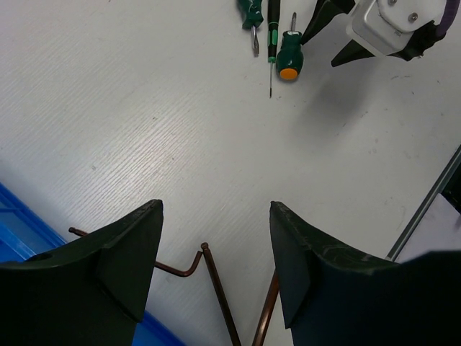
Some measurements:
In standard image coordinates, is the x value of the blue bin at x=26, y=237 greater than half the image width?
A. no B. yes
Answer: A
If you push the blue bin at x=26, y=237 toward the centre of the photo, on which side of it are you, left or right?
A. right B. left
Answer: B
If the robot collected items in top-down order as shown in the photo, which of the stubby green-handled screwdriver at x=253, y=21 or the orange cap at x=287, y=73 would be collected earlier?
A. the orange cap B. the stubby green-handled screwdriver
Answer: B
